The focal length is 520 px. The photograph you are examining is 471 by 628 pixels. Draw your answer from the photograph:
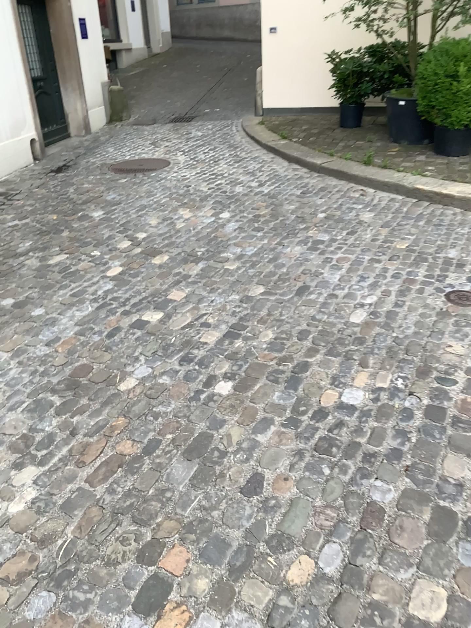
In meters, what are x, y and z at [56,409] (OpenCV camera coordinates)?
(-0.77, 0.44, 2.27)

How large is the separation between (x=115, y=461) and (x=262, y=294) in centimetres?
145

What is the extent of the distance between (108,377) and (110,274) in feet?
3.86

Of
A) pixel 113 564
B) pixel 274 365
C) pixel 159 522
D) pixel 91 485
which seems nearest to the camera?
pixel 113 564

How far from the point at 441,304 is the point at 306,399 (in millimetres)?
1131

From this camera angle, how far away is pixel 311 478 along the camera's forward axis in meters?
1.85

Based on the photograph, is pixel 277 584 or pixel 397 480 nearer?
pixel 277 584

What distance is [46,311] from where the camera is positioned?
3.08 m

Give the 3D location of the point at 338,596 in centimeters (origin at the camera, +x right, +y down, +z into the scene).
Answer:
(29, 81, 147)

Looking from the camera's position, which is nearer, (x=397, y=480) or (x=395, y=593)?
(x=395, y=593)

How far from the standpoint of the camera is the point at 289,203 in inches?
176

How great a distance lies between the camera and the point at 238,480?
1856 mm

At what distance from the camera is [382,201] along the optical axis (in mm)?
4496

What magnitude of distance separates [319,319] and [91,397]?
1241 mm

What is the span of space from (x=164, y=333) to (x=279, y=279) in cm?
88

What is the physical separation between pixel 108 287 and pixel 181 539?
6.44 ft

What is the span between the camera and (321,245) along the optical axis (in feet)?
12.2

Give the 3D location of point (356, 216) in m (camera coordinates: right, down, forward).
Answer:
(0.97, -0.73, 4.19)

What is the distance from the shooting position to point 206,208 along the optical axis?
176 inches

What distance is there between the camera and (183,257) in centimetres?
366

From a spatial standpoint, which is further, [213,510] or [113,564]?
[213,510]

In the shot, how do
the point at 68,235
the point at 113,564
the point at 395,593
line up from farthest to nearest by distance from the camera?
the point at 68,235 > the point at 113,564 > the point at 395,593

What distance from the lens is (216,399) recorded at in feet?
7.46
